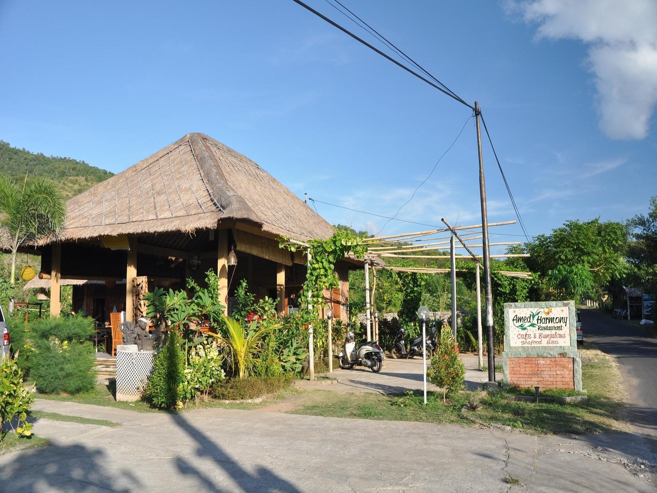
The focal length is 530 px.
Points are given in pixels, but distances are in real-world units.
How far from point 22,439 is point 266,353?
4.74m

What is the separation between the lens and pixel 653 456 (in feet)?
19.7

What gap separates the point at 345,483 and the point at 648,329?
33.6 meters

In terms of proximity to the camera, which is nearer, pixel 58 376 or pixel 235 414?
pixel 235 414

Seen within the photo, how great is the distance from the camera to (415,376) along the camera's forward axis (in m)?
13.4

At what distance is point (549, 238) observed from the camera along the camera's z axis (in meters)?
20.2

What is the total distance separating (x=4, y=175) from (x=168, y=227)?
5301 mm

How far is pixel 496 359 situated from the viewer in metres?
17.8

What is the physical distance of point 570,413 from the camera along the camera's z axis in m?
8.31

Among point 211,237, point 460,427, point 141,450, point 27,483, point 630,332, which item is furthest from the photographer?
point 630,332

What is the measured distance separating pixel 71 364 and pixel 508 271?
48.2 ft

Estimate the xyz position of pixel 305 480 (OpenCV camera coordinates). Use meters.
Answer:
(-0.22, 2.28, 5.18)

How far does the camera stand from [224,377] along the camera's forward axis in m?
9.68

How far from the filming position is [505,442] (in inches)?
261

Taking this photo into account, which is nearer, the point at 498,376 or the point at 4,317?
the point at 4,317

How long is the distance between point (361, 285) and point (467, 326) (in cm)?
1063

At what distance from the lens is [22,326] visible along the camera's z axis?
36.3 feet

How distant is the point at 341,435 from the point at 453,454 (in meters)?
1.61

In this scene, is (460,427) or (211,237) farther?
(211,237)

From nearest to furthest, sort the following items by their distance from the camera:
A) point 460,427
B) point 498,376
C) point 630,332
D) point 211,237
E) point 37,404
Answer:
1. point 460,427
2. point 37,404
3. point 211,237
4. point 498,376
5. point 630,332

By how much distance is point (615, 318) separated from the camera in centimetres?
4861

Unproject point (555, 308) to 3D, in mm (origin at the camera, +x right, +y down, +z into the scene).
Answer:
(4309, 1183, 10047)

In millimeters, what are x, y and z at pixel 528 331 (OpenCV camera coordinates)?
(3848, 1641, 10215)
